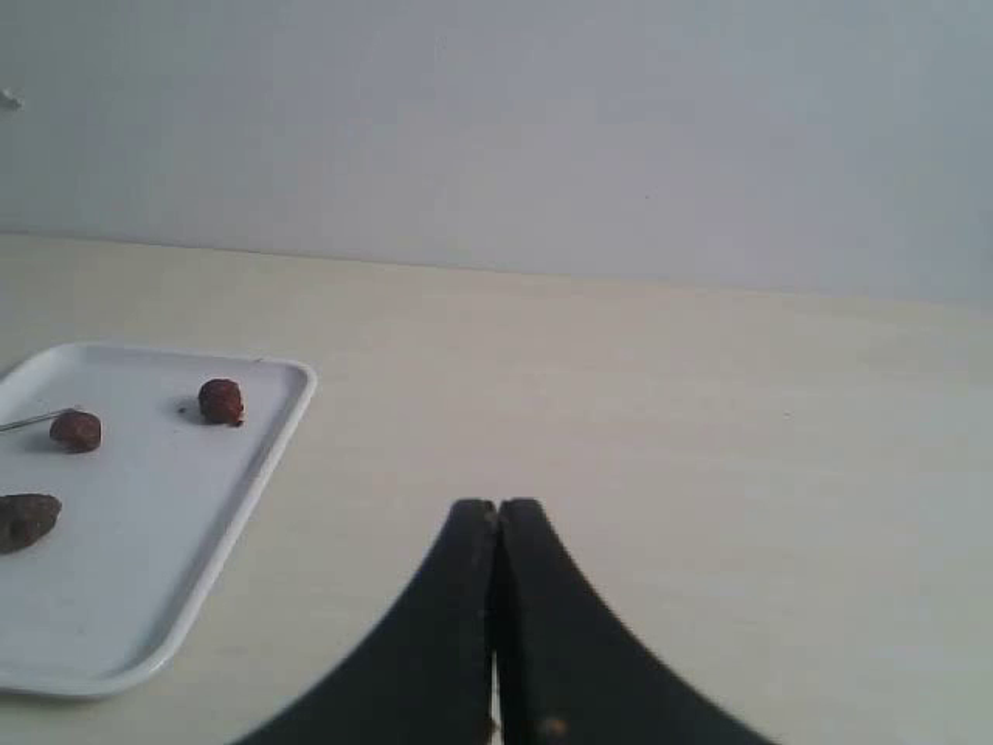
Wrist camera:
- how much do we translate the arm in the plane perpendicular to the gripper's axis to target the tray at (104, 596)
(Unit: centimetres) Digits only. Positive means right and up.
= (-17.9, -16.1)
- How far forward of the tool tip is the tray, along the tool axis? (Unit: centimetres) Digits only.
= 19.4
